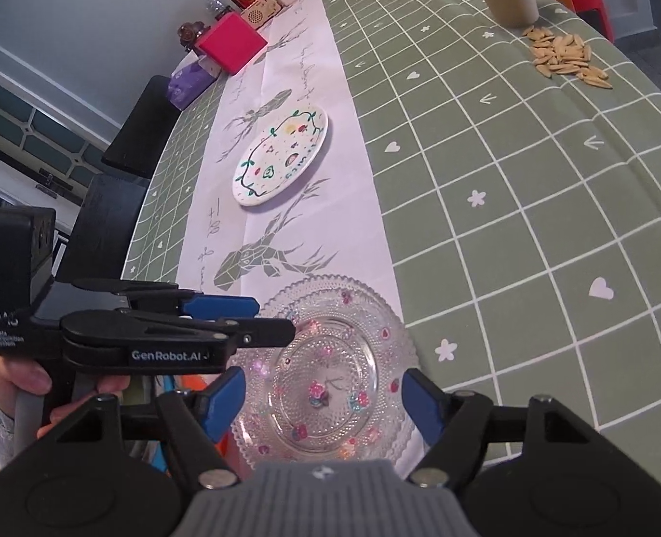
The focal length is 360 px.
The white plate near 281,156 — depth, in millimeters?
405 millimeters

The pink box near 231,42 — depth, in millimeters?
691 millimeters

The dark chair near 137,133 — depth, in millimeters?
823 millimeters

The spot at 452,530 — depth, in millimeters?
41 millimeters

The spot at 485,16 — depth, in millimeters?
315 millimeters

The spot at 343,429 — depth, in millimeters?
214 millimeters

